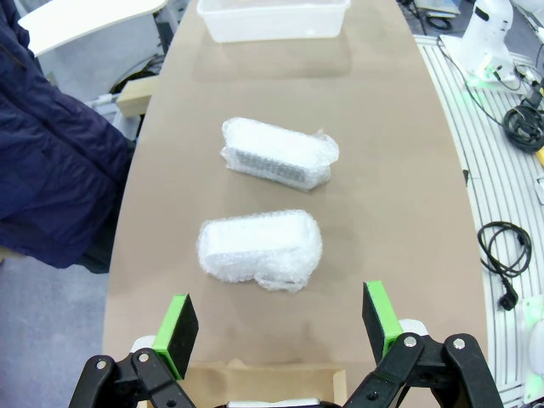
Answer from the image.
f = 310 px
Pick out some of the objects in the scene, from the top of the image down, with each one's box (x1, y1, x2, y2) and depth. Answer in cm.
- navy blue jacket: [0, 0, 128, 268], 48.7 cm
- clear plastic bin: [197, 0, 351, 42], 56.5 cm
- coiled black cable: [425, 14, 452, 31], 195.7 cm
- wooden block: [116, 76, 159, 117], 149.5 cm
- coiled black cable: [502, 105, 544, 153], 62.2 cm
- bubble wrapped package: [221, 117, 339, 190], 41.5 cm
- bubble wrapped package: [197, 210, 322, 292], 36.3 cm
- coiled black cable: [478, 221, 532, 310], 47.0 cm
- cardboard box: [180, 360, 348, 408], 37.6 cm

